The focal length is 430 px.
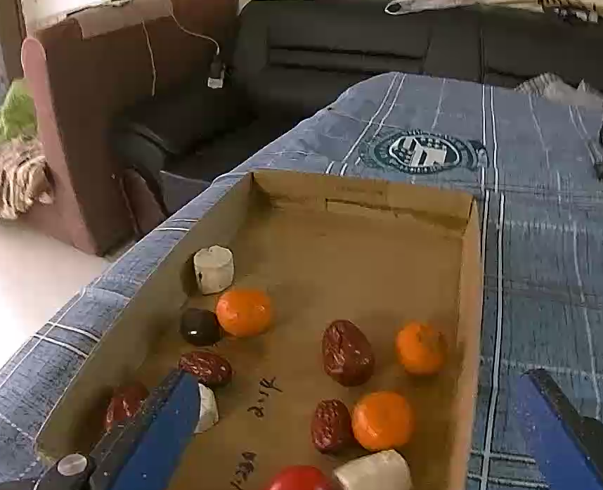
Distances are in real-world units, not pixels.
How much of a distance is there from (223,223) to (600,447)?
32.2cm

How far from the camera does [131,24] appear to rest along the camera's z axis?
131.7 cm

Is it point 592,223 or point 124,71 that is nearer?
point 592,223

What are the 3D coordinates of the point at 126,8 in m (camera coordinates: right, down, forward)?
(-0.648, -0.832, 1.293)

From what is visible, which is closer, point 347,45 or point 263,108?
point 347,45

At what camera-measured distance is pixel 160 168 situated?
1.346 metres

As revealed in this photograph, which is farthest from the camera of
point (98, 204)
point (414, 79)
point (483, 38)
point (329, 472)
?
point (98, 204)

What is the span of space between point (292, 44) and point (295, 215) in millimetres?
1336

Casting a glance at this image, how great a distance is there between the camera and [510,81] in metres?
1.187

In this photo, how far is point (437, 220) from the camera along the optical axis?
353 mm

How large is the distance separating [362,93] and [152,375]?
0.546m

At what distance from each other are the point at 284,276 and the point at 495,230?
0.621 feet

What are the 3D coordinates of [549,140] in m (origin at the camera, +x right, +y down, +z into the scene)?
(0.336, -0.147, 0.513)

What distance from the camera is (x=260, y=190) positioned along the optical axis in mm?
398

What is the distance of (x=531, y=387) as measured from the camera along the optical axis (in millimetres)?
94

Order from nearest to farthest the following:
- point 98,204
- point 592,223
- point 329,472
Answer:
point 329,472 → point 592,223 → point 98,204

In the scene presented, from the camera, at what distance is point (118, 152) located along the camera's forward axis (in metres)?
1.442

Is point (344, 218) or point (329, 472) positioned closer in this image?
point (329, 472)

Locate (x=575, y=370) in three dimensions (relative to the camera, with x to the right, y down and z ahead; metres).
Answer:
(0.175, 0.082, 0.230)

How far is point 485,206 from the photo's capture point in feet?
1.206

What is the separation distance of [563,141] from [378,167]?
11.29 inches

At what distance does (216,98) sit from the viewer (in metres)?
1.526

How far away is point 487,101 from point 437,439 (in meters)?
0.593
